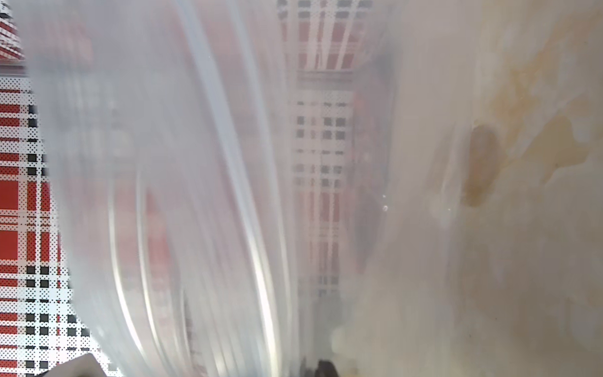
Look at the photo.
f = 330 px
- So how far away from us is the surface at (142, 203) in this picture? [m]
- 0.083 m
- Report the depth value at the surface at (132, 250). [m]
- 0.082 m
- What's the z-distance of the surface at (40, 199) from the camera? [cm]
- 80.2 cm
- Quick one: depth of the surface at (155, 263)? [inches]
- 3.1 in
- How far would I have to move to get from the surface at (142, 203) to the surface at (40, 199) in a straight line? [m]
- 0.939 m
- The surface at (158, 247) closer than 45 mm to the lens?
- no
